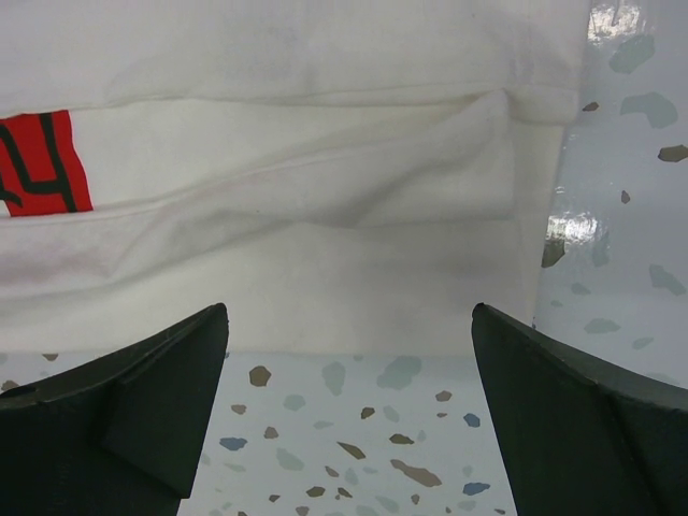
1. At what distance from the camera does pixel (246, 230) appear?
About 0.20 metres.
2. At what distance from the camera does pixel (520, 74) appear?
About 0.16 metres.
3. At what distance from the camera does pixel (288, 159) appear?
About 0.19 metres.
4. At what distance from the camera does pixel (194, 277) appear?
About 0.22 metres.
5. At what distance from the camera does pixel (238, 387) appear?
About 0.25 metres.
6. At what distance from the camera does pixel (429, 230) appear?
About 0.19 metres.
